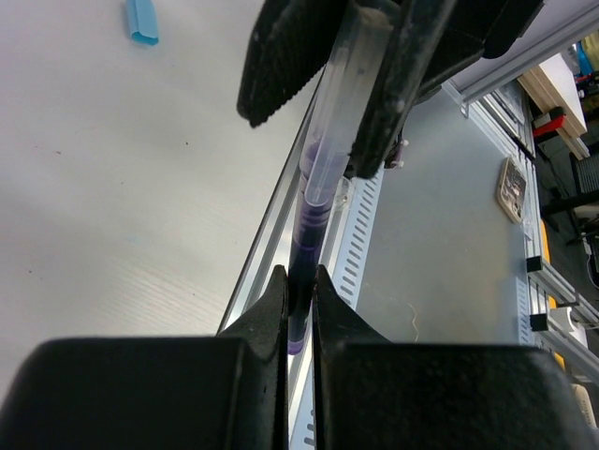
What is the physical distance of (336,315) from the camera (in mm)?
98

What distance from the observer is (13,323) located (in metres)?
0.21

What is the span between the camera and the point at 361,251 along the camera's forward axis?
41.0 centimetres

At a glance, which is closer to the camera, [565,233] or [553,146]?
[565,233]

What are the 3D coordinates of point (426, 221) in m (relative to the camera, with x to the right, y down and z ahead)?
(0.168, -0.007, 0.509)

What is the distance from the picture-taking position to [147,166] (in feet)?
0.96

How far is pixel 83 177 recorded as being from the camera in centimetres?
26.1

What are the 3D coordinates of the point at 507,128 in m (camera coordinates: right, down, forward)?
(0.465, -0.224, 0.833)

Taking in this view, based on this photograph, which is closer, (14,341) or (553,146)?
(14,341)

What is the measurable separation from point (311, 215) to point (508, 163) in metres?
0.77

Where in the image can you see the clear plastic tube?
(320, 172)

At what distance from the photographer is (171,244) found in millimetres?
286

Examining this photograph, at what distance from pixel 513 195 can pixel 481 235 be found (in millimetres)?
176

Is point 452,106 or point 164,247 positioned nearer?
point 164,247

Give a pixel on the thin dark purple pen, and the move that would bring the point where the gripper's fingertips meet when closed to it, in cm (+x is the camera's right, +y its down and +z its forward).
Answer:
[304, 235], offset (0.2, -1.6, -3.4)

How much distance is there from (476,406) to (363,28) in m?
0.06

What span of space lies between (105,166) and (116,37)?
0.12 meters

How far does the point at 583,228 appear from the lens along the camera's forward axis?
362.3 centimetres

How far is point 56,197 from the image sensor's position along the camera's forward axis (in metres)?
0.25
